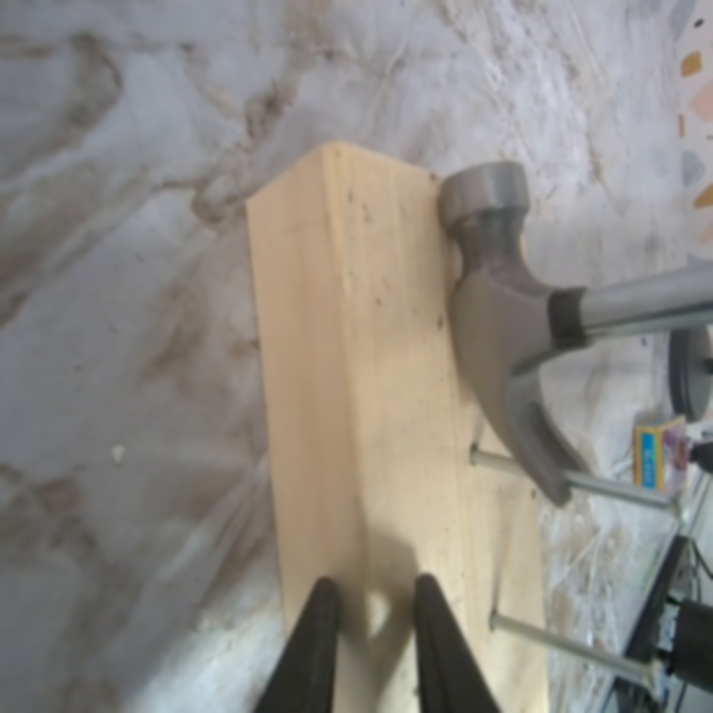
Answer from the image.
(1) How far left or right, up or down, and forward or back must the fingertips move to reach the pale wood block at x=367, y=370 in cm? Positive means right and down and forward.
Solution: -0.2, -4.8, +1.6
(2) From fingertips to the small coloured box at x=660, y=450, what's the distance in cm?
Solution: 32.1
